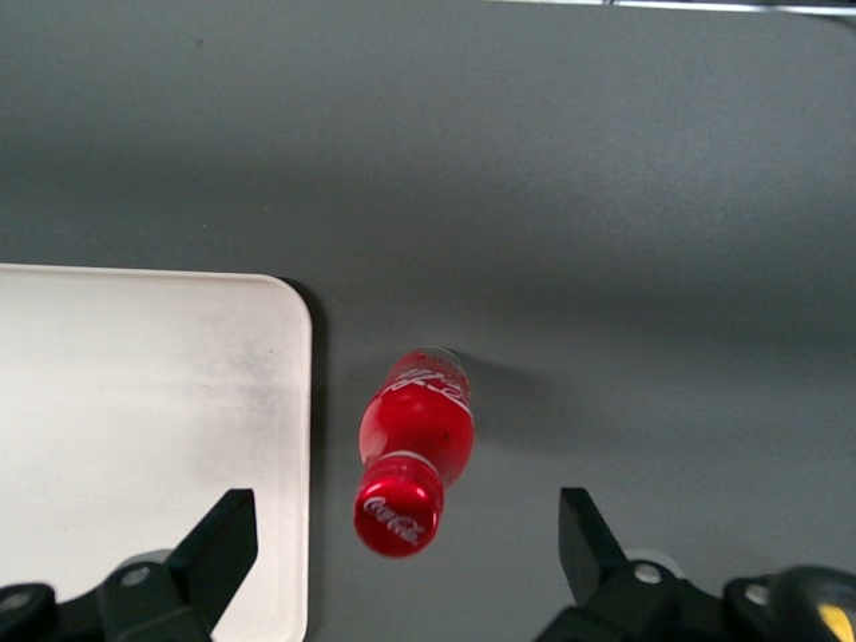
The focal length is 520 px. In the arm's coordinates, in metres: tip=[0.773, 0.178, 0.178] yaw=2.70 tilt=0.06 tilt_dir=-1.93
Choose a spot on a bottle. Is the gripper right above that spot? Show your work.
Bottle: at (413, 442)
Going straight down, the gripper lands at: (402, 494)
Error right in the picture ≈ 0.002 m
Error up in the picture ≈ 0.005 m
Picture right, in the arm's axes = (cos(yaw), sin(yaw)) = (cos(2.70), sin(2.70)) = (-0.904, 0.427)
Picture up, in the arm's axes = (-sin(yaw), cos(yaw)) = (-0.427, -0.904)
Move = error right × picture right + error up × picture up = 0.002 × (-0.904, 0.427) + 0.005 × (-0.427, -0.904) = (-0.004, -0.004) m
New position = tip + move = (0.773, 0.178) + (-0.004, -0.004) = (0.769, 0.174) m
Length of the move = √((-0.004)² + (-0.004)²) = 0.006 m
Lined up (within 0.02 m)? 0.006 < 0.02, so yes
